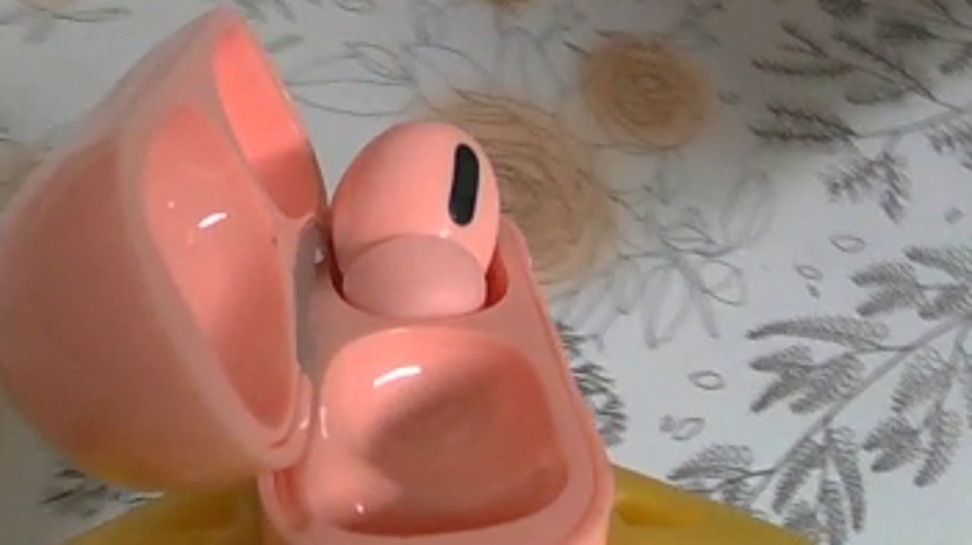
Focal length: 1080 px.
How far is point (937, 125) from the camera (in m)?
0.234
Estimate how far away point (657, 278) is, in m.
0.189
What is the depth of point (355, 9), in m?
0.209
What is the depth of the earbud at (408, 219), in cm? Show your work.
Real span ≈ 1.5 cm
Edge pixels: (330, 219), (499, 219)
Span in the image = 499 − 330 = 169 px
Depth = focal length × real span ÷ span in the image = 1080 × 1.5 ÷ 169 = 9.6 cm
